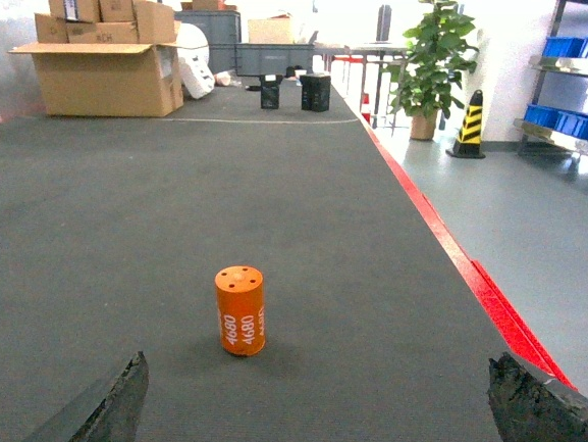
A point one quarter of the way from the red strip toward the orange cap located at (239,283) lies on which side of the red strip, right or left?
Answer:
left
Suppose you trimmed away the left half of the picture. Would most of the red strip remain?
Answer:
yes
